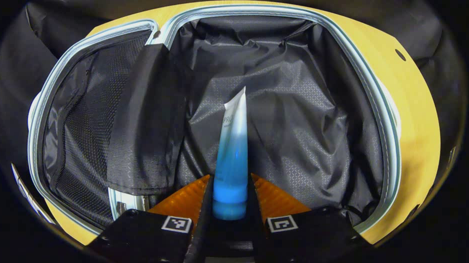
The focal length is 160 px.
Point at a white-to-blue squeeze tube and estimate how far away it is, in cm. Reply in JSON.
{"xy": [228, 204], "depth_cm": 10.2}
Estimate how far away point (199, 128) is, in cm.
16.9
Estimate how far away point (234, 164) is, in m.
0.13
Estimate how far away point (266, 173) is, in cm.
15.3
